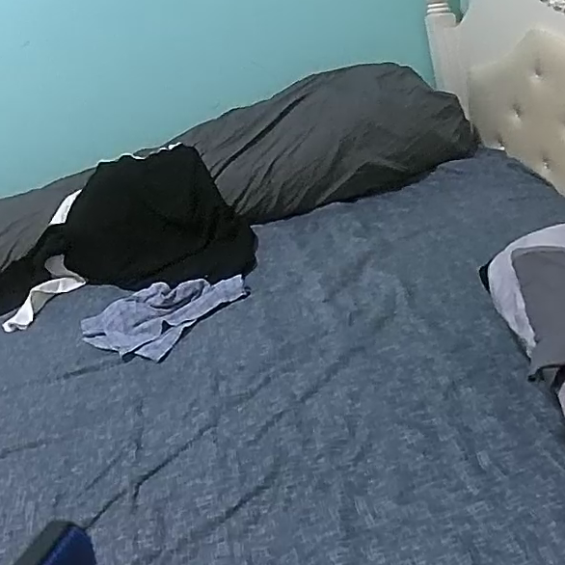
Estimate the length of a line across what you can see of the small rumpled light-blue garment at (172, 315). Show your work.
Real span ≈ 28.9 cm
Edges: (96, 348), (246, 284)
Span in the image = √((246 - 96)² + (348 - 284)²) = 163 px
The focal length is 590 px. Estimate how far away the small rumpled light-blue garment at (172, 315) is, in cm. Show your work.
Distance from the camera = focal length · real span / span in the image = 590 · 28.9 / 163 = 104.6 cm
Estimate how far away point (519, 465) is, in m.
0.588
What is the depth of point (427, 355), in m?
0.796
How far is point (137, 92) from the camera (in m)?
1.358
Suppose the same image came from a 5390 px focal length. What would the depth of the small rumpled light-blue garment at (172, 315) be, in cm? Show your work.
Distance from the camera = focal length · real span / span in the image = 5390 · 28.9 / 163 = 955.7 cm
